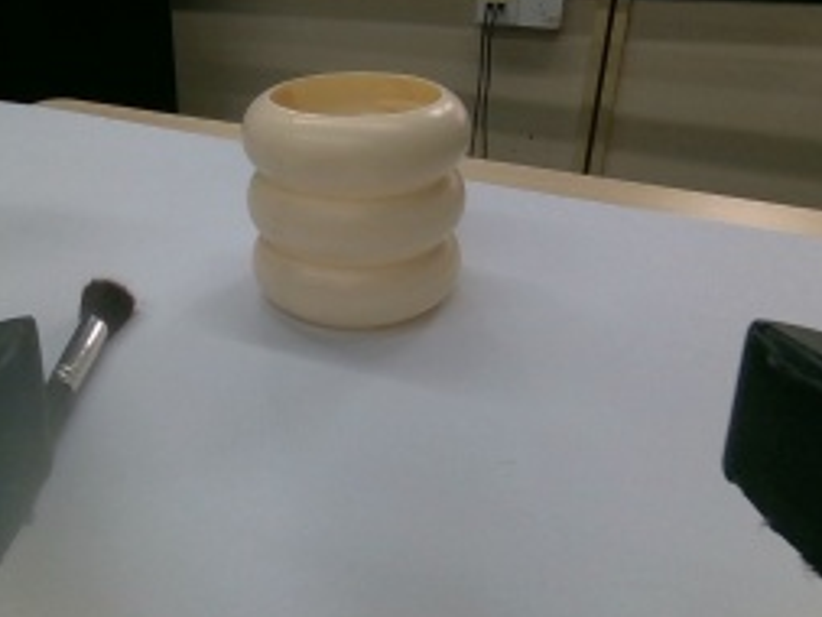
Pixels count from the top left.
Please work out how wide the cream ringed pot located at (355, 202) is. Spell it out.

Four inches.

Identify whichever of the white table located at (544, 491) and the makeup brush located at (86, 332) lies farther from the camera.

The makeup brush.

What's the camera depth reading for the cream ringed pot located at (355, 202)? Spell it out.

Twelve inches.

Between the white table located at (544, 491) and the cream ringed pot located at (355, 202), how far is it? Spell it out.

Five inches.

